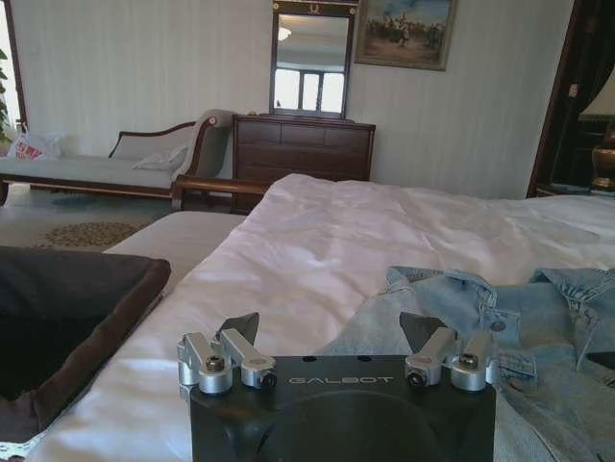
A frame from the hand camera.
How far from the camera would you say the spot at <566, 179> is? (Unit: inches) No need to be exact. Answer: 136 inches from the camera.
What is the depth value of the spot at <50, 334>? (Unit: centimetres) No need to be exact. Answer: Roughly 57 centimetres.
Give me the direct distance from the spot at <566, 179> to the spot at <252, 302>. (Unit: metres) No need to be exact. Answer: My estimate is 3.87 metres.
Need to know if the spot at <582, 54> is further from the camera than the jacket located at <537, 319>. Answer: yes
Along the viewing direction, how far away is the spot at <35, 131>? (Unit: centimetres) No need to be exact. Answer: Maybe 374 centimetres.
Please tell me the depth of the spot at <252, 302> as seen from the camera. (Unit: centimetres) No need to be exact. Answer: It's roughly 52 centimetres from the lens.
